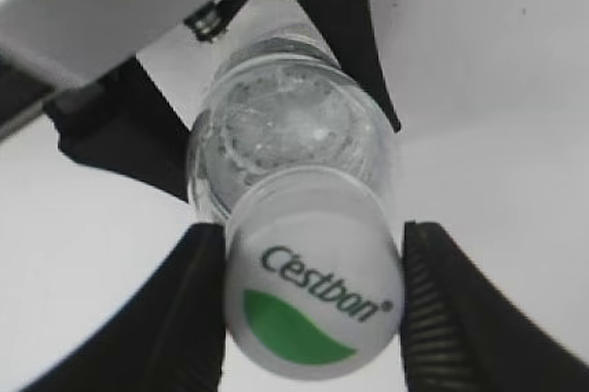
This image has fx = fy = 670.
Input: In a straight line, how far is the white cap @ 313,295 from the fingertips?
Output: 0.5 inches
